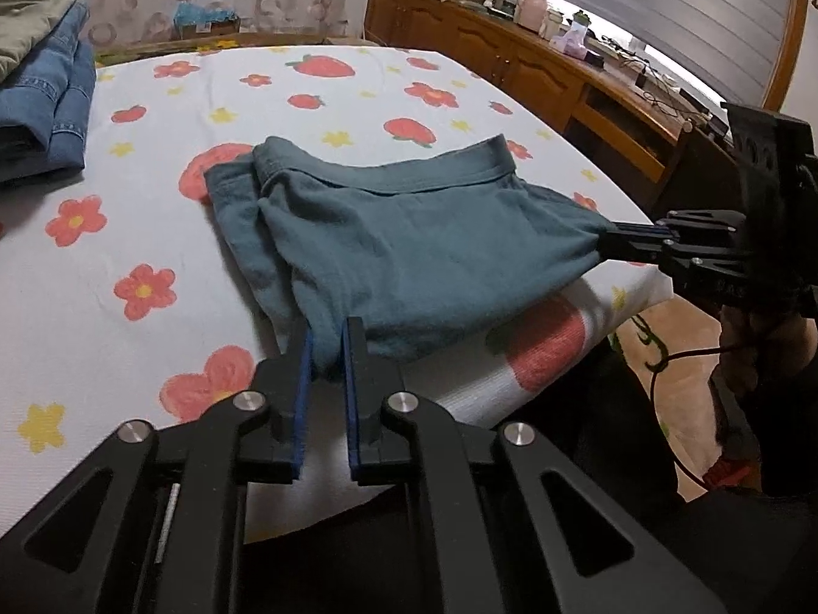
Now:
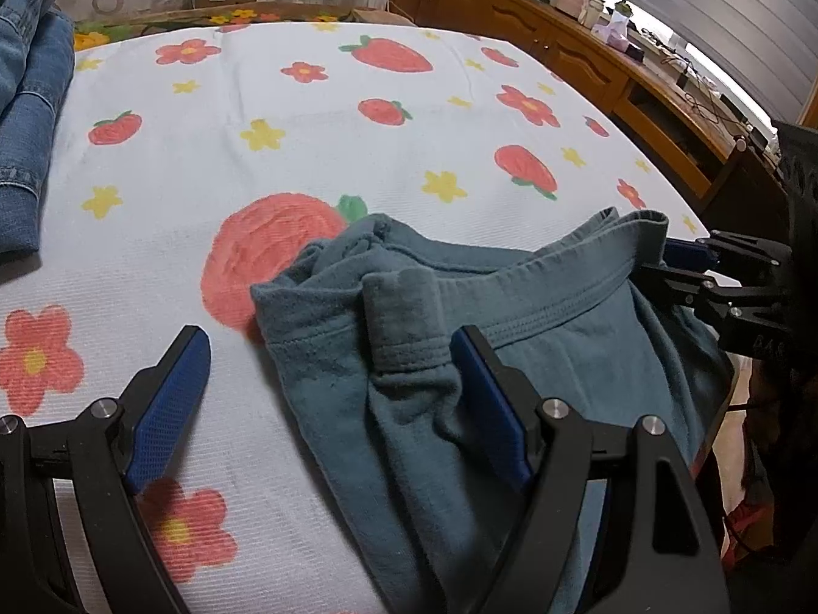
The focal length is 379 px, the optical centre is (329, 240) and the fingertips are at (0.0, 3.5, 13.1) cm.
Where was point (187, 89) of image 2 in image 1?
[176, 92]
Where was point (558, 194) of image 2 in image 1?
[434, 145]
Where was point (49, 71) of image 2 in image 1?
[84, 77]
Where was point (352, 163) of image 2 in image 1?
[278, 128]
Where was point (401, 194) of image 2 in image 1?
[306, 142]
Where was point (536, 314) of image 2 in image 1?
[374, 185]
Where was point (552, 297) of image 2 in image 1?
[390, 180]
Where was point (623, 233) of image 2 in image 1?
[465, 154]
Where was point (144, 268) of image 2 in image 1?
[147, 178]
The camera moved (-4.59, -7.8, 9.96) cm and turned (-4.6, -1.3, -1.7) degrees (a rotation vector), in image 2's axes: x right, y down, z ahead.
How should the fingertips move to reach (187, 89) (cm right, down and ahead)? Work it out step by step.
Same point in image 1: (176, 92)
Lens distortion: too large to triangulate
Depth ≈ 22.7 cm
Right of the camera ≈ -9.5 cm
Down from the camera ≈ -10.1 cm
From the fingertips = (right, down, depth) − fingertips = (-9.5, -10.1, 22.7) − (0.0, 3.5, 13.1) = (-9.5, -13.6, 9.6) cm
Between the fingers? no
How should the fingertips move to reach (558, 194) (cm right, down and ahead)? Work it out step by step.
Same point in image 1: (434, 145)
Lens distortion: too large to triangulate
Depth ≈ 21.6 cm
Right of the camera ≈ 15.2 cm
Down from the camera ≈ -3.0 cm
From the fingertips = (right, down, depth) − fingertips = (15.2, -3.0, 21.6) − (0.0, 3.5, 13.1) = (15.2, -6.5, 8.5) cm
Between the fingers? no
